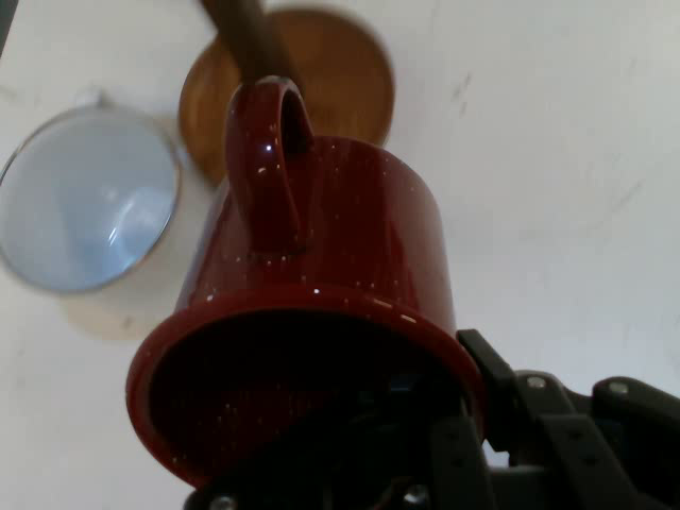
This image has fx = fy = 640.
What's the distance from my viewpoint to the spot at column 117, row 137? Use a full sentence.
From where the picture was taken, the spot at column 117, row 137 is about 37.9 centimetres away.
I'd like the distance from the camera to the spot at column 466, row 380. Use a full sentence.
Seen from the camera, the spot at column 466, row 380 lies at a depth of 14.3 centimetres.
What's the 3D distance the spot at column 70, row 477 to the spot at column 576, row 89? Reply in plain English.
Straight-line distance, the spot at column 70, row 477 to the spot at column 576, row 89: 39.0 centimetres.
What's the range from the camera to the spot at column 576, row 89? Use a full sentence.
The camera sees the spot at column 576, row 89 at a depth of 40.2 centimetres.
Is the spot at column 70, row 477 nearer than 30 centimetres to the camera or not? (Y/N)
N.
